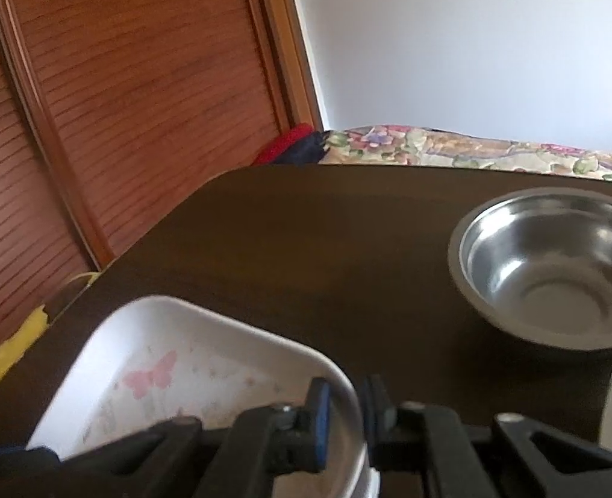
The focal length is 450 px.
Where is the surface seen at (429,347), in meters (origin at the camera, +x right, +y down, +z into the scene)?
(0.063, 0.051, 0.222)

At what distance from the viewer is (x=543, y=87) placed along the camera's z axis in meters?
1.60

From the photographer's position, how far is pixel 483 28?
5.234 ft

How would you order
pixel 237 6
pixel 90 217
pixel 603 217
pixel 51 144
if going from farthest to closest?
pixel 237 6 > pixel 90 217 > pixel 51 144 > pixel 603 217

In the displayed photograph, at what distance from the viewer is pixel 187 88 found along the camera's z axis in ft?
3.13

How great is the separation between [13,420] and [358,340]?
0.822ft

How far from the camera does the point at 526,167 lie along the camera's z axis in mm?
1043

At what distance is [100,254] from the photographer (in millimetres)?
811

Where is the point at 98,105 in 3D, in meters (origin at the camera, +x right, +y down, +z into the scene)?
(-0.405, -0.281, 0.774)

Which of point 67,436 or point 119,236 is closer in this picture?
point 67,436

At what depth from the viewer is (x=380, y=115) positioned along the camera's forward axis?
6.928 ft

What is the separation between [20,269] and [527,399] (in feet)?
2.65

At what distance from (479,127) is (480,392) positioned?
191.6 cm

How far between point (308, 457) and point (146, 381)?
0.395ft

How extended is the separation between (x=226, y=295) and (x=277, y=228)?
78 mm

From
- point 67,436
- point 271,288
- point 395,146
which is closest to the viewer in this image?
point 67,436

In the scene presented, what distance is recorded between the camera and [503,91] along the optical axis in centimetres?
171.0

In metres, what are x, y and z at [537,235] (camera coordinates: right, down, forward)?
(0.134, -0.010, 0.238)

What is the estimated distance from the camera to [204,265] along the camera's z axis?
35.0cm

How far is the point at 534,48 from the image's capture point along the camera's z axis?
4.996ft

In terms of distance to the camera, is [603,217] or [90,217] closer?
[603,217]

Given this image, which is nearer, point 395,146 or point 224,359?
point 224,359

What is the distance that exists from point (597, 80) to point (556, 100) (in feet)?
0.69
